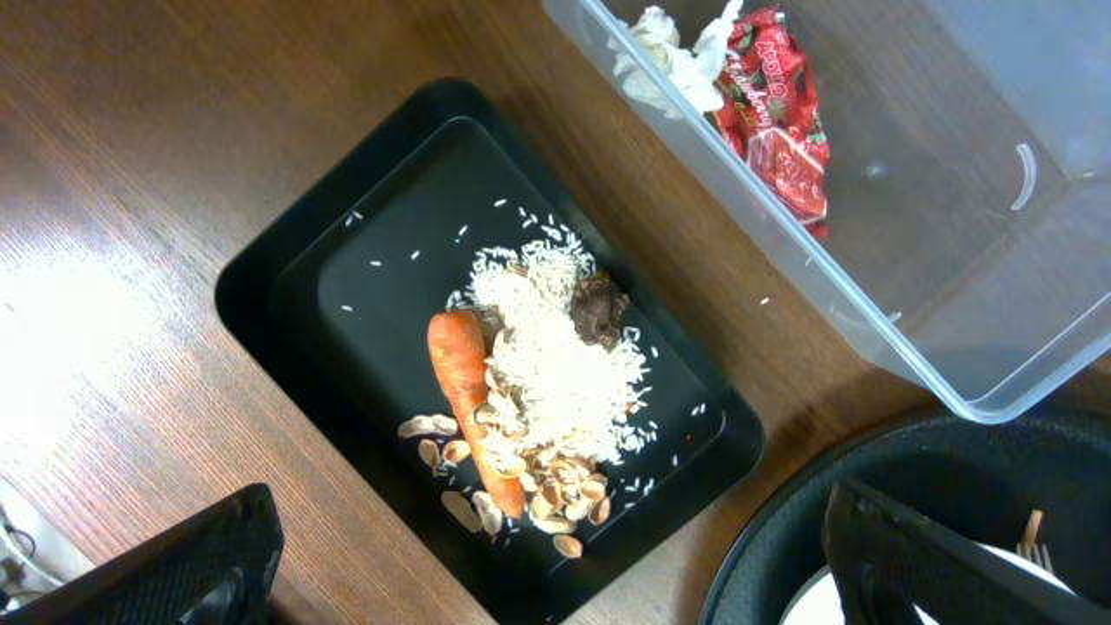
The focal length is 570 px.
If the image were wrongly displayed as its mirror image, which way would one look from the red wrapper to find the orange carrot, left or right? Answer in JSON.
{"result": "right"}
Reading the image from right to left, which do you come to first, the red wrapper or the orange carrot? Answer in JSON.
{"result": "the red wrapper"}
